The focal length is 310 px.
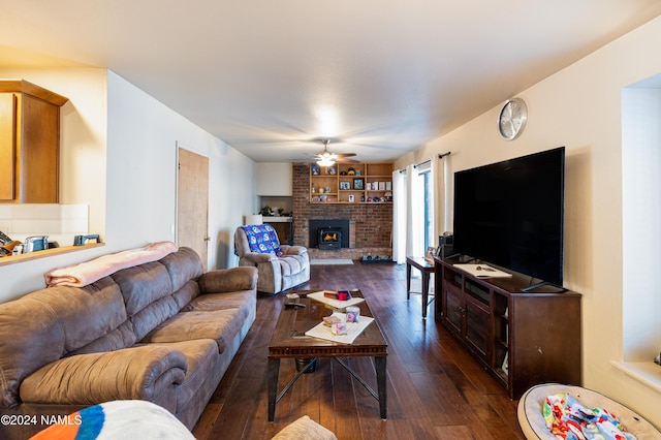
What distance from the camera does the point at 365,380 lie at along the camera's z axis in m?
2.34

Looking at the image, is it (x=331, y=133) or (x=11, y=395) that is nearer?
(x=11, y=395)

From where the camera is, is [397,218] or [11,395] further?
[397,218]

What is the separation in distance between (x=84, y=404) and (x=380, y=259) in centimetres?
637

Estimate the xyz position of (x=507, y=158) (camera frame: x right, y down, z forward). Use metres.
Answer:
(1.76, -0.61, 3.03)

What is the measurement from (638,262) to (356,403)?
1988 millimetres

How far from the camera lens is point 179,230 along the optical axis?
3568 millimetres

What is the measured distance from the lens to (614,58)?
194 centimetres

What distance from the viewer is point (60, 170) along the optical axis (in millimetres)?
2424

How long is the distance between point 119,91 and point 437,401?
3413mm

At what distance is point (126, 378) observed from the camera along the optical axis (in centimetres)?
132

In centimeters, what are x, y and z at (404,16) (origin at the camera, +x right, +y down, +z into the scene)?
(41, -113, 169)

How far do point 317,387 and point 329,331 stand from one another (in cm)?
53

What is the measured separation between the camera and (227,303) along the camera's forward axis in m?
2.77

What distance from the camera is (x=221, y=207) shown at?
5051mm

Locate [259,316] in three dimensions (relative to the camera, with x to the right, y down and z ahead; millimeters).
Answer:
(-851, 1162, 3676)

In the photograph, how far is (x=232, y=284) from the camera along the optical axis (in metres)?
3.16

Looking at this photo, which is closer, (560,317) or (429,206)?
(560,317)

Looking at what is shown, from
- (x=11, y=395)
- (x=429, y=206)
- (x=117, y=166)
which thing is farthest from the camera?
(x=429, y=206)

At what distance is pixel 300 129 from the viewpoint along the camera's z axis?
415 centimetres

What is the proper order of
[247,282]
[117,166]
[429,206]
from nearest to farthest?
1. [117,166]
2. [247,282]
3. [429,206]

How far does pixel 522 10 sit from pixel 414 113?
5.99 feet

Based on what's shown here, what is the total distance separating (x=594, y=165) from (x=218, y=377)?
301cm
